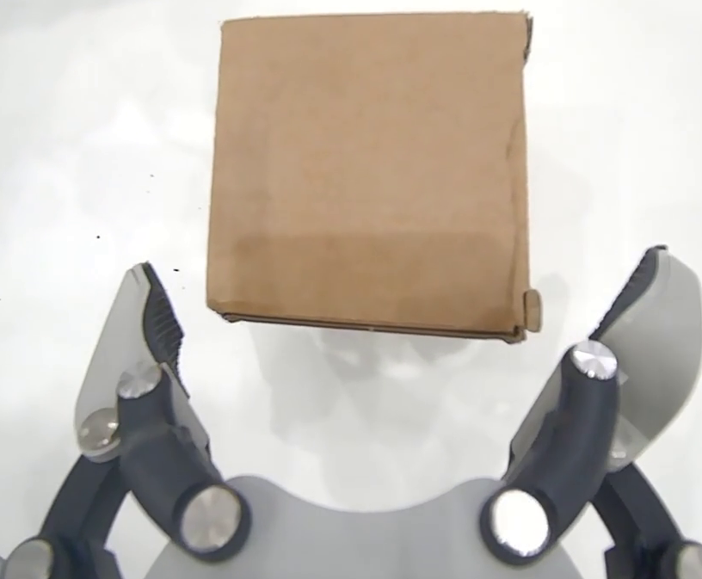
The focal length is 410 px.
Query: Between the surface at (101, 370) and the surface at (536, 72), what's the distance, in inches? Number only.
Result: 7.7
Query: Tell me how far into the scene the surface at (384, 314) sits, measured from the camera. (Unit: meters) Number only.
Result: 0.102
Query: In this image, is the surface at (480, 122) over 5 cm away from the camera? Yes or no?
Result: Yes
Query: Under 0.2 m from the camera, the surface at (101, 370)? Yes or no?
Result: Yes
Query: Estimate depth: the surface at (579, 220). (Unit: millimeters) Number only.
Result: 172
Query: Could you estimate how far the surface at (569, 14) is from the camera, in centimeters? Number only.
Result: 16.4
